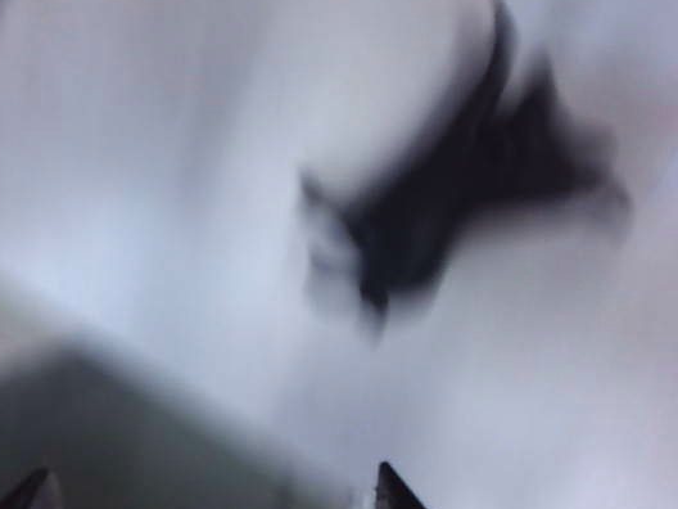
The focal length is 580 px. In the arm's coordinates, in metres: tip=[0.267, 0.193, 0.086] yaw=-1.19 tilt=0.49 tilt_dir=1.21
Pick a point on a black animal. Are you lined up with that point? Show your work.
Black animal: at (496, 156)
Going straight down, the gripper lands at: (323, 351)
Error right in the image ≈ 0.035 m
Error up in the image ≈ 0.050 m
Image right, in the arm's axes = (cos(yaw), sin(yaw)) = (cos(-1.19), sin(-1.19)) = (0.372, -0.928)
Image up, in the arm's axes = (-sin(yaw), cos(yaw)) = (0.928, 0.372)
Move = error right × image right + error up × image up = 0.035 × (0.372, -0.928) + 0.050 × (0.928, 0.372) = (0.059, -0.014) m
Target = tip + move = (0.267, 0.193) + (0.059, -0.014) = (0.326, 0.179) m
Distance to move = √(0.059² + (-0.014)²) = 0.061 m
Lined up (within 0.02 m)? 0.061 ≥ 0.02, so no
